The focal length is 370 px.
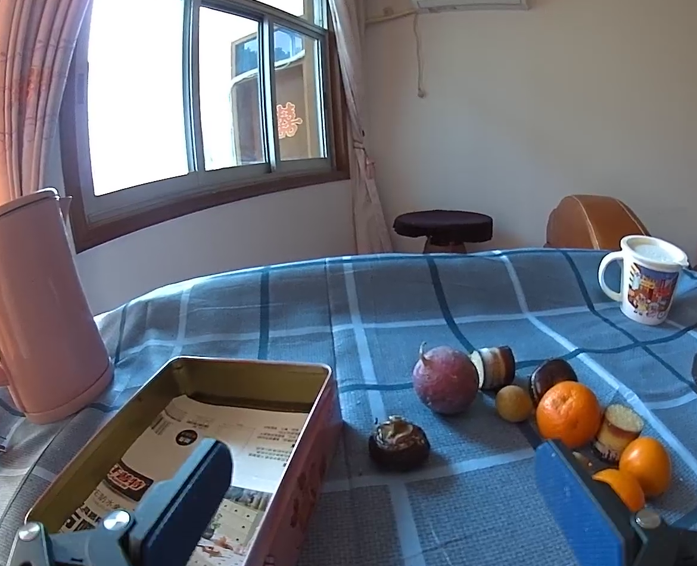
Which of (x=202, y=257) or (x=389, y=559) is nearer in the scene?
(x=389, y=559)

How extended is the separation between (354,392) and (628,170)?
2589mm

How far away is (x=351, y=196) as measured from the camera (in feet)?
8.15

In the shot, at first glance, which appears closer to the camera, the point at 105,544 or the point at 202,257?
the point at 105,544

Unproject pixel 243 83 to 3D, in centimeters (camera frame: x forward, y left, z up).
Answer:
(160.7, 54.6, 103.2)

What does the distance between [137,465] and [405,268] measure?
36.2cm

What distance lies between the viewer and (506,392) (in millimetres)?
241

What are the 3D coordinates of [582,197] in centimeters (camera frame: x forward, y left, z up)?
(132.0, -99.5, 41.2)

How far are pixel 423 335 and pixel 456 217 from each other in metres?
1.97

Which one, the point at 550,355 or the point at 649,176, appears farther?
the point at 649,176

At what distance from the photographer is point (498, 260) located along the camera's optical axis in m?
0.45

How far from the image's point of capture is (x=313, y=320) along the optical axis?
1.334ft

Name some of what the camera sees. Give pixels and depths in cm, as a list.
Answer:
- tin box (297, 503): 16.1 cm

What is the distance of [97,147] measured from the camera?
38.61 inches

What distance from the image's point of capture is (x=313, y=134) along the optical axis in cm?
225.6

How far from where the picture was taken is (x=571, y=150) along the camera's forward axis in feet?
6.57

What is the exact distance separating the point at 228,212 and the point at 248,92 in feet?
2.32

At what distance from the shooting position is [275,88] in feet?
5.70
